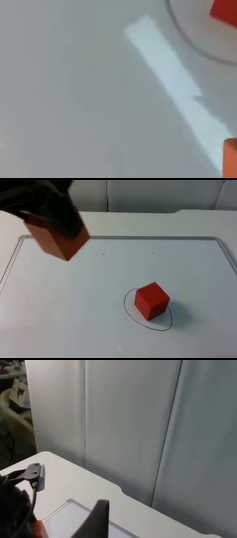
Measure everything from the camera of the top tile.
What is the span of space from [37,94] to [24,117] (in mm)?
15

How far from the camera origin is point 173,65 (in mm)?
358

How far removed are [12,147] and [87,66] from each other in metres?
0.07

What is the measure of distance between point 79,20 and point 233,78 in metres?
0.11

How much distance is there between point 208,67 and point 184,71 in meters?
0.02

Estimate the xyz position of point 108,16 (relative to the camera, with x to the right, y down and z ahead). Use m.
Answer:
(-0.006, -0.046, 0.354)

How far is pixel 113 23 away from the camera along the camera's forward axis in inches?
13.93

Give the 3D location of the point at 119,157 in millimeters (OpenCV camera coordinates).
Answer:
(1, 42, 346)

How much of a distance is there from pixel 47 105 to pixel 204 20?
11.4 cm

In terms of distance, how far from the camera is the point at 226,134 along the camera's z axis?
0.36m

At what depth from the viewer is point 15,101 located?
33.8 centimetres

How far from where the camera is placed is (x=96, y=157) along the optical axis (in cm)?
34.3

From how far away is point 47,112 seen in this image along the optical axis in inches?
13.41

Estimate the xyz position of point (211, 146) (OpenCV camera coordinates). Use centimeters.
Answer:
(5.9, 3.6, 35.7)

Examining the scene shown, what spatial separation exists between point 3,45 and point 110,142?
0.282 feet

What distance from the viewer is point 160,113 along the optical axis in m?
0.35

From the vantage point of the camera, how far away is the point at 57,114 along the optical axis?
0.34 metres

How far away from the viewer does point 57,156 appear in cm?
33.9
